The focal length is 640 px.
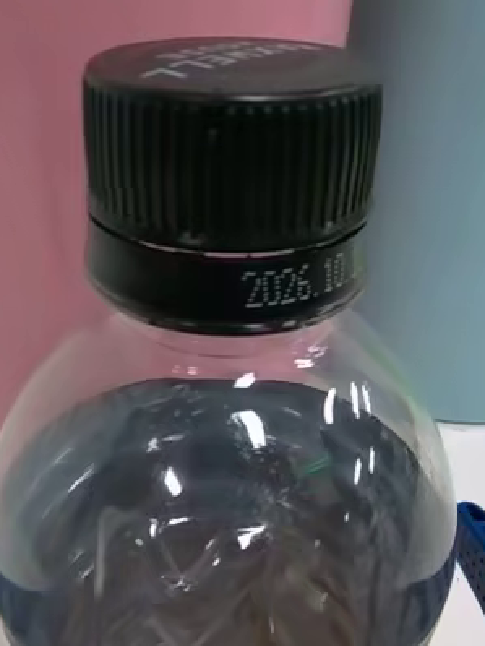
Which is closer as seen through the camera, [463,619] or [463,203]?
[463,619]

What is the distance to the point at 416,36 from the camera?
22.0cm

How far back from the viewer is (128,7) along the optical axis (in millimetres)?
130

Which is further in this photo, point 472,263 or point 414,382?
point 414,382

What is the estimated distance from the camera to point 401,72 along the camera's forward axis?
22.8 cm

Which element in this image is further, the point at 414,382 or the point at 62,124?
the point at 414,382

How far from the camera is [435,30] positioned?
21.6 cm

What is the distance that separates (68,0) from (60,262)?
60 mm

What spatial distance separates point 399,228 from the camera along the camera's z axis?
25.6 centimetres

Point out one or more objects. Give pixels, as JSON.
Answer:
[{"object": "bottle", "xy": [224, 539]}]

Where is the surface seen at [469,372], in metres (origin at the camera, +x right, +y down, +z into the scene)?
(0.098, 0.022, 0.279)

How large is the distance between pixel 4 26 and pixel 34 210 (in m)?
0.04

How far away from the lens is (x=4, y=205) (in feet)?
0.50

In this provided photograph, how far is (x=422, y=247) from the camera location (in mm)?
255

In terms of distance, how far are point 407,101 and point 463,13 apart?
32 mm

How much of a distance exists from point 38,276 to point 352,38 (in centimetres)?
14.8

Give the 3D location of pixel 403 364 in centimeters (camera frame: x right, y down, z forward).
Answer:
(7.1, 1.9, 28.6)

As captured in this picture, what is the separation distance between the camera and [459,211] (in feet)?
0.79
